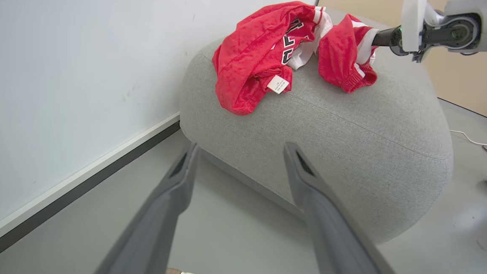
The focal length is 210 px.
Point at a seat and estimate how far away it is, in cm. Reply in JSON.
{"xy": [346, 114], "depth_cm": 34.6}
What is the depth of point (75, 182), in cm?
45.4
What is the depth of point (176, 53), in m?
0.56
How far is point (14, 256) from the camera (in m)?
0.38
